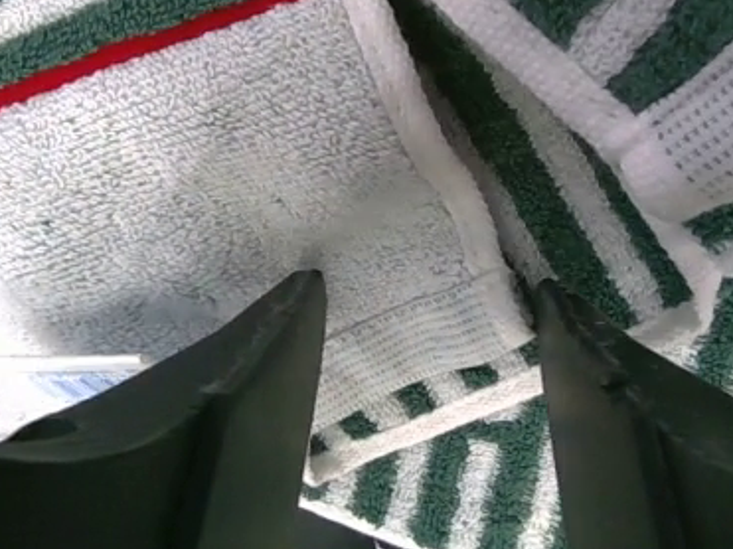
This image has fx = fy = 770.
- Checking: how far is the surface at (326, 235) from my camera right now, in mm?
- ~137 mm
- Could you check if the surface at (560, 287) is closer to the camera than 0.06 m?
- nope
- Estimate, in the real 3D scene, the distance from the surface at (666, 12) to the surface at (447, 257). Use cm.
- ~6.6 cm
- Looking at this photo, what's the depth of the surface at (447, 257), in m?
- ~0.139 m
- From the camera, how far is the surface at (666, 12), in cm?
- ~8.3 cm
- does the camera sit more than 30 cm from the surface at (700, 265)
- nope
